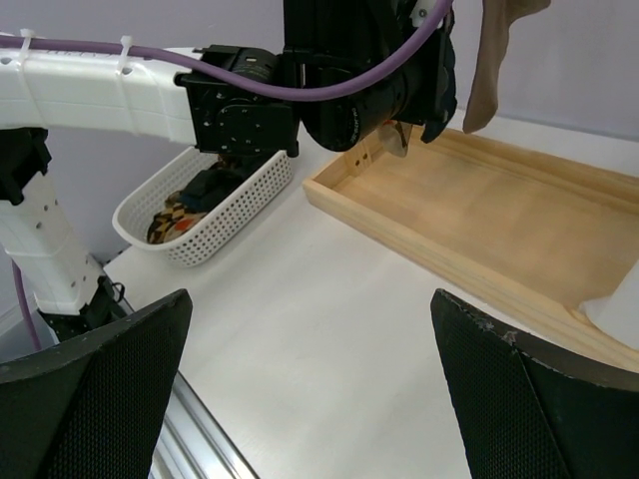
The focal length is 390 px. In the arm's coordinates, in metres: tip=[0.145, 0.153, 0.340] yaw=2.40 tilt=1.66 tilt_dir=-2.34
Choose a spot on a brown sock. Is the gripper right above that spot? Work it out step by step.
Brown sock: at (500, 14)
Where the gripper would land: below the picture
Error right in the picture ≈ 0.196 m
Error up in the picture ≈ 0.387 m
Picture right, in the arm's axes = (cos(yaw), sin(yaw)) = (cos(2.40), sin(2.40)) = (-0.737, 0.675)
Picture up, in the arm's axes = (-sin(yaw), cos(yaw)) = (-0.675, -0.737)
Move = error right * picture right + error up * picture up = 0.196 * (-0.737, 0.675) + 0.387 * (-0.675, -0.737) = (-0.406, -0.153) m
Goal = tip + move = (0.145, 0.153) + (-0.406, -0.153) = (-0.261, 0.000) m
Length of the move = sqrt((-0.406)^2 + (-0.153)^2) = 0.434 m
Lined up (within 0.02 m)? 0.434 >= 0.02, so no
